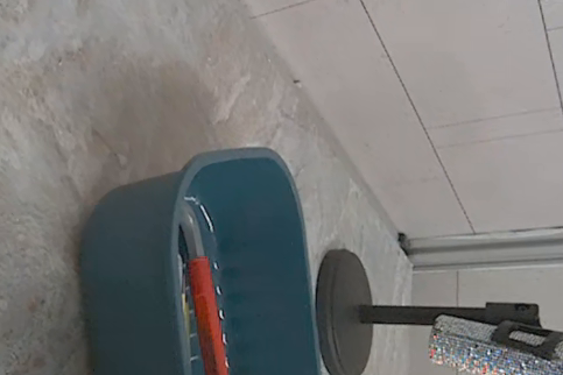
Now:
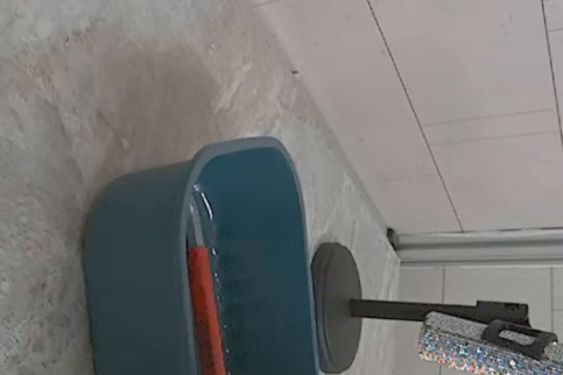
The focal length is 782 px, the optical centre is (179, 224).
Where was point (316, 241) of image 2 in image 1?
[321, 248]
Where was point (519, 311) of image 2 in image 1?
[529, 311]
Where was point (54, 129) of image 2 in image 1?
[48, 148]
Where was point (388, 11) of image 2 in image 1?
[386, 16]
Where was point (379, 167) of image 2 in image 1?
[386, 172]
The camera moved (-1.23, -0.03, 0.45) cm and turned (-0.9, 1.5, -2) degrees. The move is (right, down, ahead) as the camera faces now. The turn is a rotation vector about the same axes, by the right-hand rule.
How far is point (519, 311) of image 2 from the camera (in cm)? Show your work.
Match in image 1: (529, 311)
Lens distortion: small
Without the rotation = (529, 311) rotated by (0.9, -1.5, 2) degrees = (501, 309)
Parallax in x = 501 - 519 = -18 px
Pixels from centre = 501 - 179 = 322 px
Depth = (focal length * move right - pixels from centre * move ahead) / parallax = (782 * (-1.23) - 322 * 0.45) / (-18) = (-961.86 - 144.9) / (-18) = -1106.76 / (-18) = 61.5 cm
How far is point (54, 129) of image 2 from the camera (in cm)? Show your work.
Match in image 1: (48, 148)
Lens distortion: small, but non-square pixels can throw off triangulation
Estimated depth ≈ 37.4 cm
